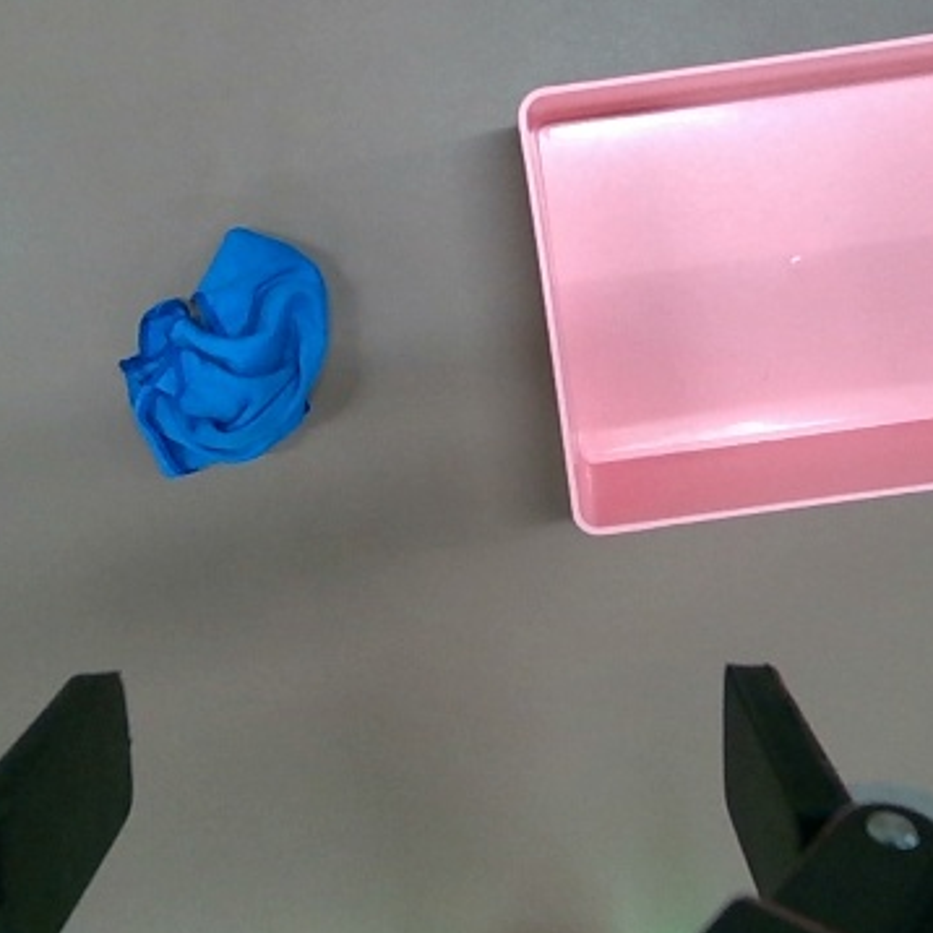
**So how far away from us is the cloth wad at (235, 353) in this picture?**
Around 0.599 m.

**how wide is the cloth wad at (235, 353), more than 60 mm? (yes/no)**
Yes

